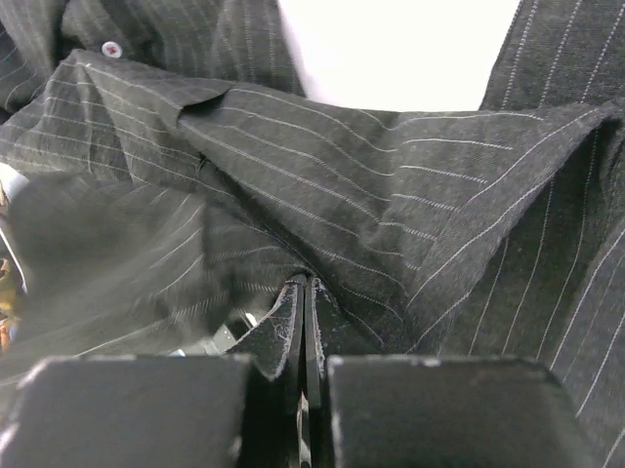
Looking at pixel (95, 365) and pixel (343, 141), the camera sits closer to pixel (95, 365).
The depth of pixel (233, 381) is 33mm.
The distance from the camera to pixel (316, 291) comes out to 127mm.
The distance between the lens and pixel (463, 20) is 144mm.
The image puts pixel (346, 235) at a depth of 155mm.
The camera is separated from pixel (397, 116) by 174mm.
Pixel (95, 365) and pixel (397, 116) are 166mm apart.
